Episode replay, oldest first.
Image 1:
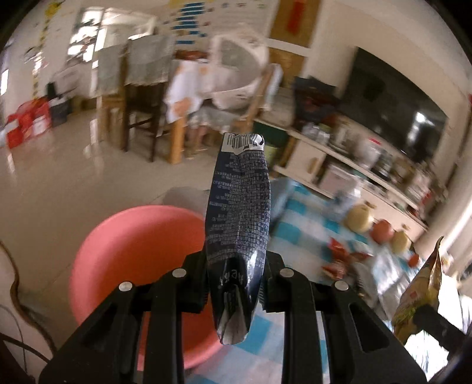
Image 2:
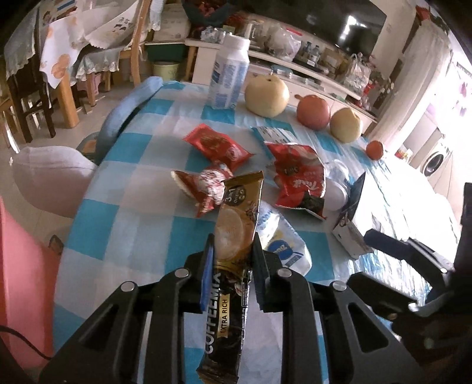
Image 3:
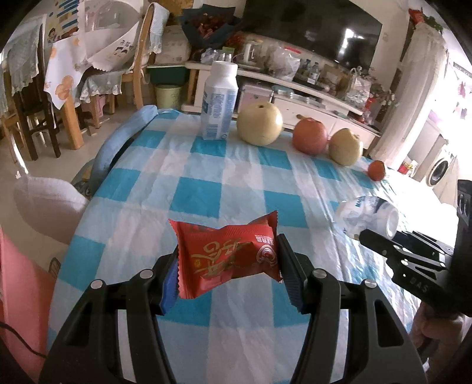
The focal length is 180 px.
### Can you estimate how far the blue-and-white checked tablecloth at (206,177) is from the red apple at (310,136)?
21.0 cm

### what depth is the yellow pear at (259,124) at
28.0 cm

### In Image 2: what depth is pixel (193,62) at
100.7 cm

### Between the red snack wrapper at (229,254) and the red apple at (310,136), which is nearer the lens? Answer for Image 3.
The red snack wrapper

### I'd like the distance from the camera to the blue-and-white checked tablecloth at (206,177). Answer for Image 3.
23.7 cm

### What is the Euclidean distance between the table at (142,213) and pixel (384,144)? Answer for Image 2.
204.5 cm

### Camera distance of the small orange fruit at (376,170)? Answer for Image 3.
32.5 cm

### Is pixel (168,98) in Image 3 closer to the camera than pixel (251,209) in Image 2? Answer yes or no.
No

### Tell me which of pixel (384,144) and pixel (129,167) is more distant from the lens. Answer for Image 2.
Pixel (384,144)

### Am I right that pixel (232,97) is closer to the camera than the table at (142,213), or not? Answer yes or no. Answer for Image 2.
No

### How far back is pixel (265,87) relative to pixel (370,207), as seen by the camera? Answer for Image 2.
8.3 cm

